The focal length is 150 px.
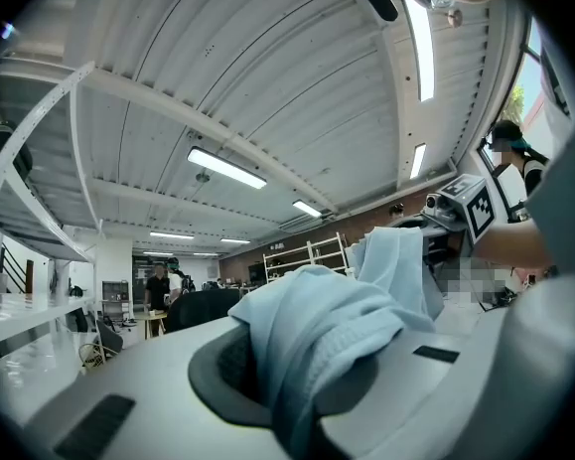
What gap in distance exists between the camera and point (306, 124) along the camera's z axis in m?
1.751

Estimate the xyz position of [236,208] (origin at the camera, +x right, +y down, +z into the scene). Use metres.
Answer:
(-1.284, -0.561, 3.649)

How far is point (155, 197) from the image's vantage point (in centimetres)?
224.1

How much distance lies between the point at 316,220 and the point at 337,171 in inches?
84.37

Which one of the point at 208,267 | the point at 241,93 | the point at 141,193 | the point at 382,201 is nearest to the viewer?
the point at 241,93

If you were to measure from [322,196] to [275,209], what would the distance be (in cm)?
131.2

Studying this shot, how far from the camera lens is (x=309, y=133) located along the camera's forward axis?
190.9cm

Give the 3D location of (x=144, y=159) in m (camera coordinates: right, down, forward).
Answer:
(-2.066, -1.048, 1.518)

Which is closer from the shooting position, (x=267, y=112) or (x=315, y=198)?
(x=267, y=112)

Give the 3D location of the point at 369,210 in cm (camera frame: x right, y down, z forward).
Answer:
(256.5, -61.6, 436.7)

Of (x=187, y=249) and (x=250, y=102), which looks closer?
(x=250, y=102)

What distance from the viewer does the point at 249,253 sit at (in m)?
5.378

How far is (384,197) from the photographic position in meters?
3.981

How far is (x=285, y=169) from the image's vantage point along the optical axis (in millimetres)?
2485

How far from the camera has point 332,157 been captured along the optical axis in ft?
8.137

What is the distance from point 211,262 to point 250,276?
2.077 metres

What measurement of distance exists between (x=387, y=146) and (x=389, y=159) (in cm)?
48.6

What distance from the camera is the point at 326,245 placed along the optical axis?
189.66 inches

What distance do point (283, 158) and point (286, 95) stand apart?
40.87 inches

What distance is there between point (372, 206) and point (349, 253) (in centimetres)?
165.7

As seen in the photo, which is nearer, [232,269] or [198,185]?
[198,185]

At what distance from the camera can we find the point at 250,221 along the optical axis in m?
4.400

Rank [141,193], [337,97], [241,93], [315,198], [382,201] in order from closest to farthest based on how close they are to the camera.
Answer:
[241,93] < [337,97] < [141,193] < [315,198] < [382,201]
